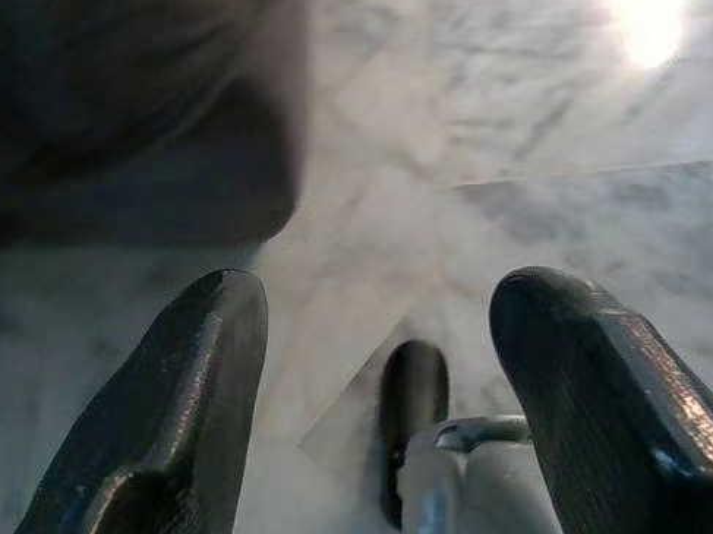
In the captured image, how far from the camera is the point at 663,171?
0.664 m

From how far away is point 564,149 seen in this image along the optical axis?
66.7 cm

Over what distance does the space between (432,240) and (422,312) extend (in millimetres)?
80

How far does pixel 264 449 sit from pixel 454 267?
28.7 cm

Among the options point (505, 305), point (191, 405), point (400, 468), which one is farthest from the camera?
point (400, 468)

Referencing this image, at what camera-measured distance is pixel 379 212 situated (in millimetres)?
662

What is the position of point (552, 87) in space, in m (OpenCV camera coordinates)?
(0.223, -0.205, 0.672)

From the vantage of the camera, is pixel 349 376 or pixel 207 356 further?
pixel 349 376

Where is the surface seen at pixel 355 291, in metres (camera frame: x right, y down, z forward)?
(-0.001, 0.028, 0.656)

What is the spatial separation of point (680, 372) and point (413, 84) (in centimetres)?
64.6

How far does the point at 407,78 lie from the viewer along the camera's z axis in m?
0.674

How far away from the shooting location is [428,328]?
2.141ft

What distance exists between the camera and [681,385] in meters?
0.065

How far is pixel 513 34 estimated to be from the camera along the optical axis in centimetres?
67.8

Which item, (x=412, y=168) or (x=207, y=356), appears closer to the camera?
(x=207, y=356)

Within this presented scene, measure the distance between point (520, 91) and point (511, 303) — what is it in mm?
628

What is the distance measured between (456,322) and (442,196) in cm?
14.0

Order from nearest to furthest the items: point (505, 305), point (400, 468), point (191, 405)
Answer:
point (191, 405)
point (505, 305)
point (400, 468)

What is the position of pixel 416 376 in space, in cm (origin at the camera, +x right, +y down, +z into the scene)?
(6.3, 11.6, 62.9)

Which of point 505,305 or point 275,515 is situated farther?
point 275,515

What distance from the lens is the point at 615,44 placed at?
67.6cm

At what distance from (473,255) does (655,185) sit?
0.717 feet

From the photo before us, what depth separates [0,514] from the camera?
664 millimetres
